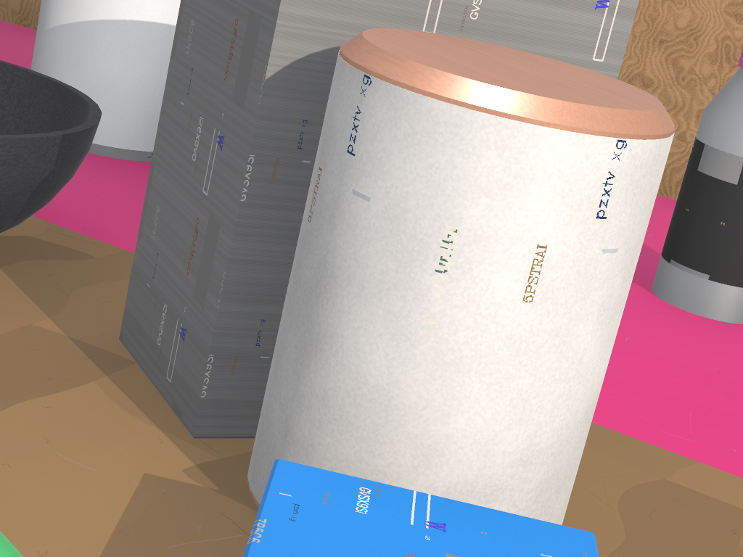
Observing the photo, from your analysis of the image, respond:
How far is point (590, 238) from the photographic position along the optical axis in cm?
29.5

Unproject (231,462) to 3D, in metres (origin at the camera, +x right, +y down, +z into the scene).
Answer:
(-0.034, 0.045, 0.358)

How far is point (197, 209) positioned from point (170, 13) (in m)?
0.24

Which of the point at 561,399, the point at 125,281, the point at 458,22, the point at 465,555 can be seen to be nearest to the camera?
the point at 465,555

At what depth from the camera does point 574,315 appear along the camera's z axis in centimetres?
30.1

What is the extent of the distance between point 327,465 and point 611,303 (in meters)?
0.07

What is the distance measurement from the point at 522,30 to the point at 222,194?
8.5 cm

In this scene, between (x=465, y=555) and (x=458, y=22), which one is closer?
(x=465, y=555)

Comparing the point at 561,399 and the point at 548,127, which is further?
the point at 561,399

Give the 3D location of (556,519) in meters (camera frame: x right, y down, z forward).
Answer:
(0.041, 0.054, 0.328)

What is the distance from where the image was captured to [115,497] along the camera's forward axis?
1.073 feet

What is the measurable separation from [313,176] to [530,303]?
0.06 metres

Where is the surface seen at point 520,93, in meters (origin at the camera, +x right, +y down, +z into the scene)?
(0.029, -0.036, 0.285)

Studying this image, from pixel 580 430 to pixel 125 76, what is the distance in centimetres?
33.3

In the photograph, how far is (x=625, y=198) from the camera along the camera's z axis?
29.7 cm

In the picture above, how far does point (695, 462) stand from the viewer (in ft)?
1.40

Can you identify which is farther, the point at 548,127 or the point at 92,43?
the point at 92,43

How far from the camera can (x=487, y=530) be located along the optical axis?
11.22 inches

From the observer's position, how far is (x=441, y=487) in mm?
305

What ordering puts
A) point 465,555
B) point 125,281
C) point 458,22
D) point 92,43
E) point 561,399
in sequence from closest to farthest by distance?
point 465,555, point 561,399, point 458,22, point 125,281, point 92,43

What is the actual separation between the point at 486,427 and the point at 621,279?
0.140 ft

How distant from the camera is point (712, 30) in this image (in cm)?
76.9

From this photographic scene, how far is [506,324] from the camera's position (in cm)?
29.5
